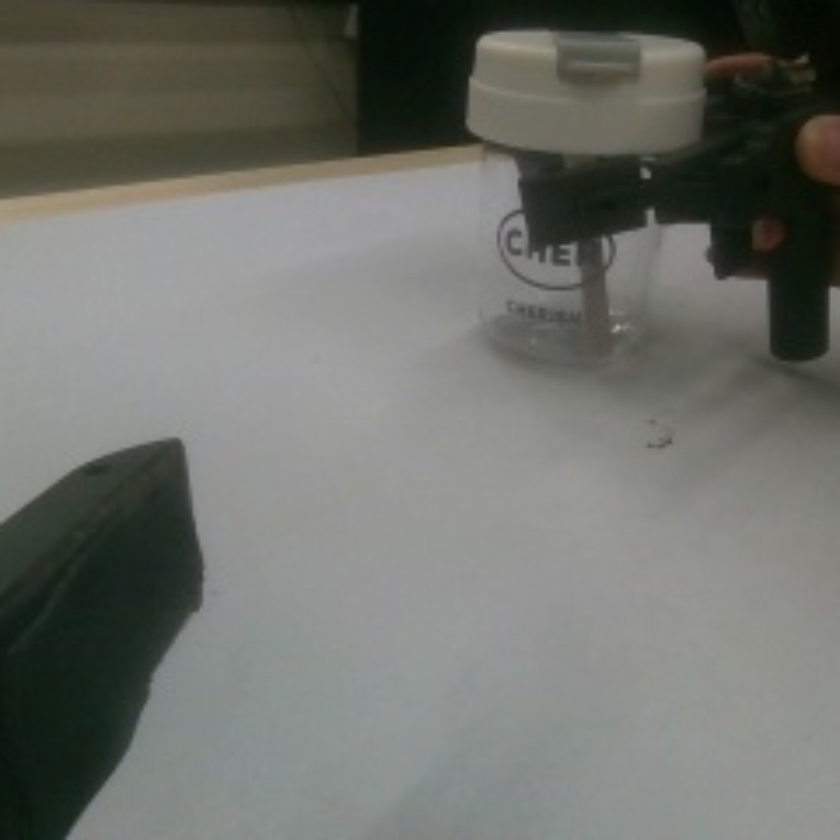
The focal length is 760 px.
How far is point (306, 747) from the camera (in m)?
0.156
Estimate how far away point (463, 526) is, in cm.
22.0
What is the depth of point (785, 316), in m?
0.298
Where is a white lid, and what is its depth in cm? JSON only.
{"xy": [575, 92], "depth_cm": 24.2}
